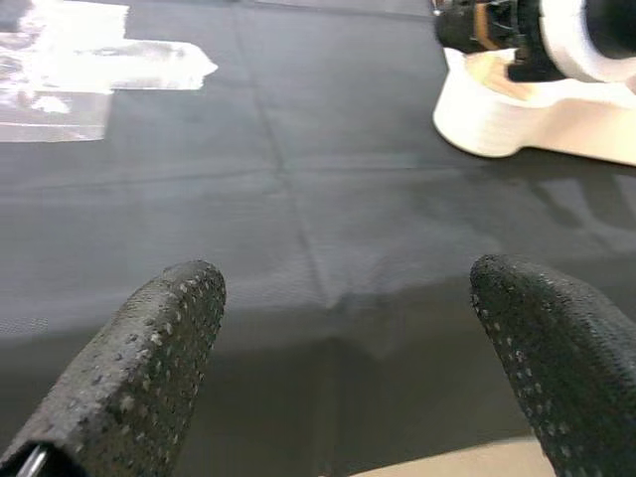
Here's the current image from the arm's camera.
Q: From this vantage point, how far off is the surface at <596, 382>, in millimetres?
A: approx. 60mm
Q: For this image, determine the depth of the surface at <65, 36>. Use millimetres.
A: approx. 254mm
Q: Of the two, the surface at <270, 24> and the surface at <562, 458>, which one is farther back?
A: the surface at <270, 24>
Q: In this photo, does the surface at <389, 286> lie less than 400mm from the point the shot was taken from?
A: yep
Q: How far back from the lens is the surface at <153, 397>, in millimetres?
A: approx. 61mm
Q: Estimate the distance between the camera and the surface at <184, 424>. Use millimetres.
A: approx. 73mm
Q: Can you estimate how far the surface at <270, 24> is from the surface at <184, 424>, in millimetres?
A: approx. 305mm
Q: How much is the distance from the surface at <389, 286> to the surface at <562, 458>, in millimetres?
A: approx. 119mm
